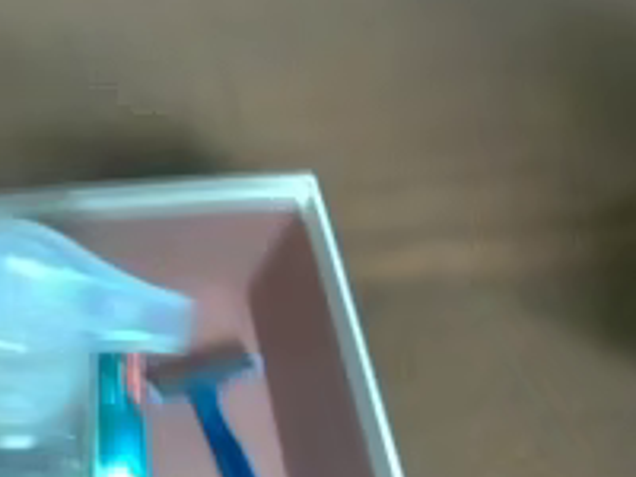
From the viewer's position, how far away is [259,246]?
0.374 metres

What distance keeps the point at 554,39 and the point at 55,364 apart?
0.364 metres

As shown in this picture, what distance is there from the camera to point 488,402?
0.435 meters

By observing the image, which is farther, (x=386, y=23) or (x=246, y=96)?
(x=386, y=23)

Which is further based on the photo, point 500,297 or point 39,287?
point 500,297

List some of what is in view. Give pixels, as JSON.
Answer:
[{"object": "clear bottle", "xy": [14, 357]}]

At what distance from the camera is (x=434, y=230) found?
0.465 m

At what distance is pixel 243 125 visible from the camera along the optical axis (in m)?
0.463

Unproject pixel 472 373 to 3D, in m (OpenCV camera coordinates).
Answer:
(0.058, 0.054, 0.439)

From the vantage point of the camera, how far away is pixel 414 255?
45.7 cm

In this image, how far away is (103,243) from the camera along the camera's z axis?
35.1cm

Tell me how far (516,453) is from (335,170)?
5.38 inches

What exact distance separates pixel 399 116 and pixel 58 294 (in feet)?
0.939

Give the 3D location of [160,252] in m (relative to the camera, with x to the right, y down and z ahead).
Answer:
(-0.057, 0.005, 0.368)

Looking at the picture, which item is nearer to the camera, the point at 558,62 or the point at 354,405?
the point at 354,405

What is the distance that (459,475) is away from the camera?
0.417 m

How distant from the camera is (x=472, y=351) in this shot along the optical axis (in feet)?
1.456

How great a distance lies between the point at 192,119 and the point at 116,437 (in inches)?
6.22
